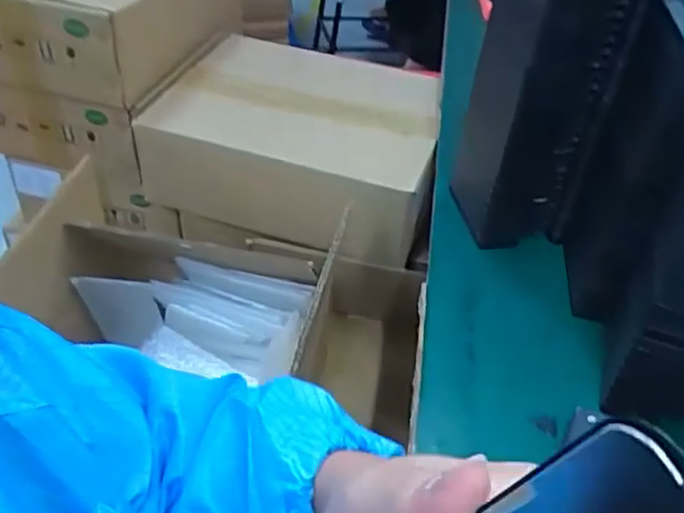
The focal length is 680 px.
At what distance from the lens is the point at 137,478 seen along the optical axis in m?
0.369

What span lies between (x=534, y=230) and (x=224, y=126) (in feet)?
1.459

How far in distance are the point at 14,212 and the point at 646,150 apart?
102.4cm

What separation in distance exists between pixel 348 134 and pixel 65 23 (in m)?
0.403

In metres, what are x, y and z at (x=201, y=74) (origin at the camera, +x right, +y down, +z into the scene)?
(-0.212, -0.273, 1.024)

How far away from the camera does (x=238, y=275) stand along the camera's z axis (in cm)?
85.5

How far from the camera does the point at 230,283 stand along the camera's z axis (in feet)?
2.824

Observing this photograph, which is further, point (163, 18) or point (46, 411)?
point (163, 18)

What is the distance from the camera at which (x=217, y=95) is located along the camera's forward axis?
1001 millimetres

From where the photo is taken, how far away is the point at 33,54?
939 millimetres

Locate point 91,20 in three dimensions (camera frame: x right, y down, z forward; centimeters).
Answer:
(-32.4, -30.6, 87.9)

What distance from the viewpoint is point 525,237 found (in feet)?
2.497

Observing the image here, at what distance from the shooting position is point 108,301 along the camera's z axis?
0.845 m

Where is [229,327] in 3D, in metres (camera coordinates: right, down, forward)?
(-0.134, 0.084, 0.817)

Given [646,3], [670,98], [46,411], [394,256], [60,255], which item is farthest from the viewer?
[394,256]

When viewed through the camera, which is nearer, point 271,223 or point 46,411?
point 46,411

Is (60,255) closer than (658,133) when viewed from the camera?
No

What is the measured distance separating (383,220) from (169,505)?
57.8 cm

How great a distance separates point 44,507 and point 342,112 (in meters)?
0.752

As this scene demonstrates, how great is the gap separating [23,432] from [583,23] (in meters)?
0.564

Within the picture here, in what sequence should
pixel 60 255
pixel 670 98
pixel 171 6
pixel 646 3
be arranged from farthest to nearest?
1. pixel 171 6
2. pixel 60 255
3. pixel 646 3
4. pixel 670 98

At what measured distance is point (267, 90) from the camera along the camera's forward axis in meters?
1.027

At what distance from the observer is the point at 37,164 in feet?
3.677
